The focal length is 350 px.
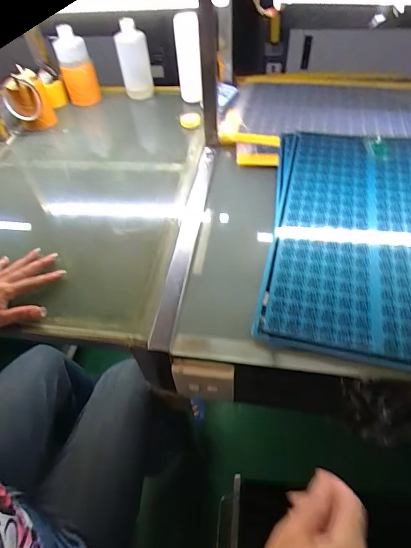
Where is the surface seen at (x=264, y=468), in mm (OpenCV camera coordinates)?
(152, 500, 899)

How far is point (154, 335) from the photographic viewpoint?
472 mm

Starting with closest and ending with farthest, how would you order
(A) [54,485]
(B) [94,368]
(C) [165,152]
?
(A) [54,485] < (C) [165,152] < (B) [94,368]

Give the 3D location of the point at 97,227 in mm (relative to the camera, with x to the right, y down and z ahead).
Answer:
(-293, -127, 951)

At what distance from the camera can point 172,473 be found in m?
0.918

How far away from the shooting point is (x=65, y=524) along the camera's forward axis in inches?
16.96

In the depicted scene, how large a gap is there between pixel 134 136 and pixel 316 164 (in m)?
0.468

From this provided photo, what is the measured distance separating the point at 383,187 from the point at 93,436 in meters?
0.642

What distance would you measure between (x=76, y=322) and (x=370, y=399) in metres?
0.392

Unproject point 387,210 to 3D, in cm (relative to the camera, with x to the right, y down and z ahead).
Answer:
(30.4, -10.6, 58.5)

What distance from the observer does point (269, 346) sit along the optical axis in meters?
0.447

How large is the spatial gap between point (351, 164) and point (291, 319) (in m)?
0.374

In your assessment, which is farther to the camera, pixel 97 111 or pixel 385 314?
pixel 97 111

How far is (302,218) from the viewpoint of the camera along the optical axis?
602mm

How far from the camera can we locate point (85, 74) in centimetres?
74.0

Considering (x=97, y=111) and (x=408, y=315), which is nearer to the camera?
(x=408, y=315)

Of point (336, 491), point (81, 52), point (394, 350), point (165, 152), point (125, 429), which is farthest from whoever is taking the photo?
point (165, 152)

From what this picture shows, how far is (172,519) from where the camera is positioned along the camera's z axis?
893 millimetres

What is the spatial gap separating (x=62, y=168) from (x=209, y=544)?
37.29 inches

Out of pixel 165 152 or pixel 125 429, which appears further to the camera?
pixel 165 152

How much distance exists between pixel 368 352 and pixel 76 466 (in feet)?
1.412

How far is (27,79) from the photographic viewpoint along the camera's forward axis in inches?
26.86

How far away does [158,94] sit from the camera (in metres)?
0.804
